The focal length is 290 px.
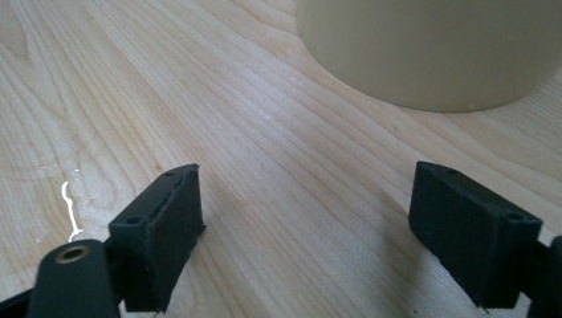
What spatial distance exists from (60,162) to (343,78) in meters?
0.127

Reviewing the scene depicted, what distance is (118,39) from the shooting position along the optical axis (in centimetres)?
15.4

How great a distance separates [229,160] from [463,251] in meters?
0.083

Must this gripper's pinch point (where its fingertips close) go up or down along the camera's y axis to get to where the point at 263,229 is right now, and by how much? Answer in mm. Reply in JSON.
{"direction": "down", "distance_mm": 19}

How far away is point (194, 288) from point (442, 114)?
12.2 centimetres

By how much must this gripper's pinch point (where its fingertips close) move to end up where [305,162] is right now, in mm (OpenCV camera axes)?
(1, -5, 3)

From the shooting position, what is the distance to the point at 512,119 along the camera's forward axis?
125mm

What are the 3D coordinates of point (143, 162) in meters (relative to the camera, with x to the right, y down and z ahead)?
(-0.055, 0.001, 0.116)

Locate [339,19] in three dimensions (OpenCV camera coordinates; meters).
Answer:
(0.024, -0.056, 0.114)

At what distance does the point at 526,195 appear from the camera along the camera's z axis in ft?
0.354

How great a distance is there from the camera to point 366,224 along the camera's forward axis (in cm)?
10.3

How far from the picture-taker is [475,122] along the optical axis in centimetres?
12.5

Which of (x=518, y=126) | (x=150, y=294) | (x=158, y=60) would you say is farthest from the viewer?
(x=158, y=60)

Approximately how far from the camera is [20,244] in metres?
0.100

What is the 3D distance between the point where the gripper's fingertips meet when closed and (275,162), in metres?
0.013

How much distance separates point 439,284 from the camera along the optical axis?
9.3cm

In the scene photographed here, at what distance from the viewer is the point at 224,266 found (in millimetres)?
96

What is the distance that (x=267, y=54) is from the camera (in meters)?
0.147

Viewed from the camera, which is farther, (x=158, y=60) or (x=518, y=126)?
(x=158, y=60)

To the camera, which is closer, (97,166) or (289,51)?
(97,166)

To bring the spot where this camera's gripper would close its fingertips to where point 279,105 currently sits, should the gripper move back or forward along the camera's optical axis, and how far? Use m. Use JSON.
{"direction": "forward", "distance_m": 0.018}

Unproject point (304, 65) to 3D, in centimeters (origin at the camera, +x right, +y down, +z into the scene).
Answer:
(1.2, -4.6, 14.3)

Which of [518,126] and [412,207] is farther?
[518,126]

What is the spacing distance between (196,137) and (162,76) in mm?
42

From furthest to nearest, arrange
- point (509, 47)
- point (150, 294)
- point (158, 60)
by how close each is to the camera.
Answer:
point (158, 60)
point (509, 47)
point (150, 294)

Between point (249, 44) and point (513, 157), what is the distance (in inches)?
5.12

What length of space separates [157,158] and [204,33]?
0.078m
